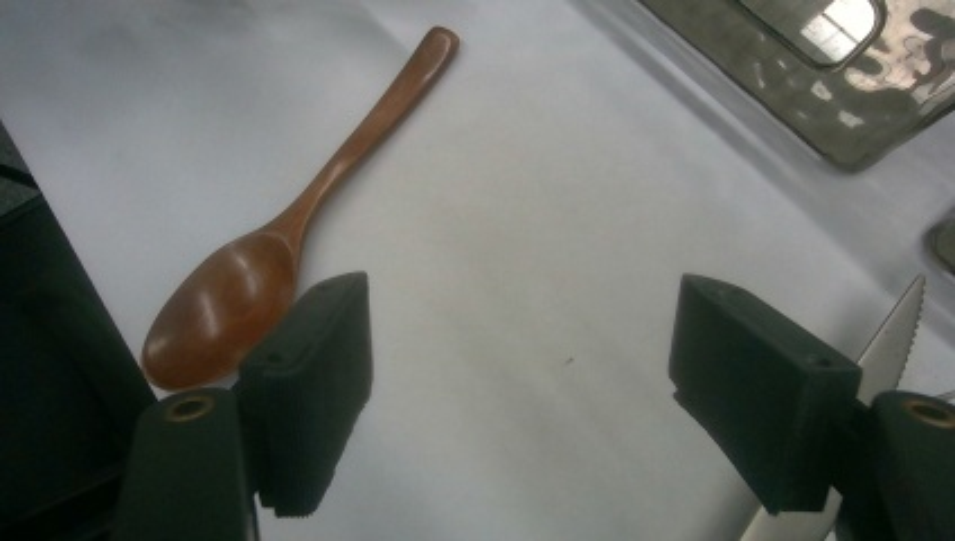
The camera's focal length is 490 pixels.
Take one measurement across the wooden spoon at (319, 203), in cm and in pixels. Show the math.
Physical size ≈ 17.4 cm
Endpoints: (156, 383), (452, 58)
Apparent size = √((452 - 156)² + (383 - 58)²) = 440 px
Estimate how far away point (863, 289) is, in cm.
18.3
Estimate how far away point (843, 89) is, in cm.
20.0
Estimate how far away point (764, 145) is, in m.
0.20
